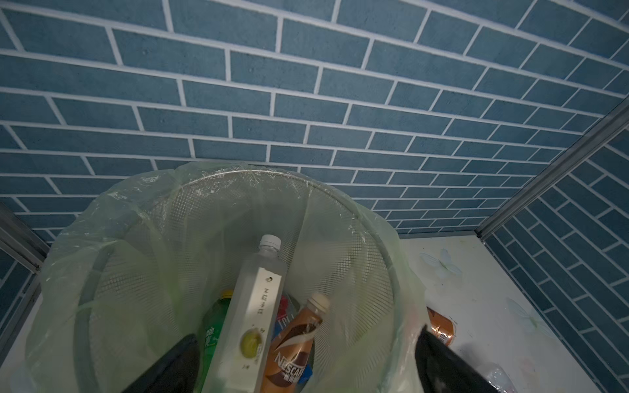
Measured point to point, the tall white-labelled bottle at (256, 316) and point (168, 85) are 30 cm apart.
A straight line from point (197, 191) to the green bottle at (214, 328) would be 23 cm long.
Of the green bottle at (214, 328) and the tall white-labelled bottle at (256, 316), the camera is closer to the tall white-labelled bottle.
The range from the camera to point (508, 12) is 31 cm.
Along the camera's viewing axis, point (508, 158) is 54 cm out.
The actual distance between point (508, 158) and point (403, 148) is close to 31 cm.
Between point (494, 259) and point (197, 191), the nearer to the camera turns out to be point (197, 191).
